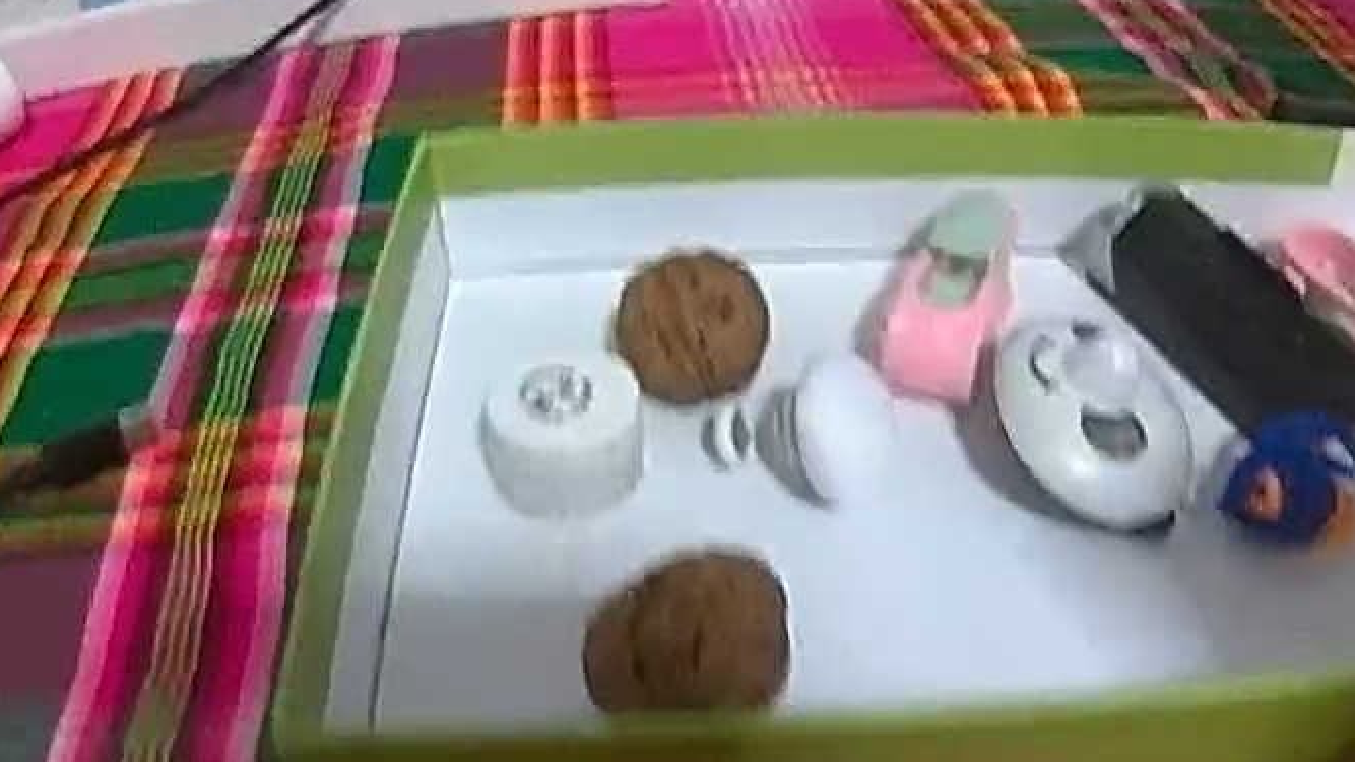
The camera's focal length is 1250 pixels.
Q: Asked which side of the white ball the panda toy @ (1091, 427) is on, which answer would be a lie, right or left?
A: Left.
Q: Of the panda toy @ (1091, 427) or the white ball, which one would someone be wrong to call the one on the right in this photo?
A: The white ball.
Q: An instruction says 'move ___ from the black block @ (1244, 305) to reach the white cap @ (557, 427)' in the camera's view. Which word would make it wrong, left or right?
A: Right.
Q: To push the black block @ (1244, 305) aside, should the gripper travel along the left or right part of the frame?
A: Right.
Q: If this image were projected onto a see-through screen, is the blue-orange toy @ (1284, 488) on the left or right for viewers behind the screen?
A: Left.
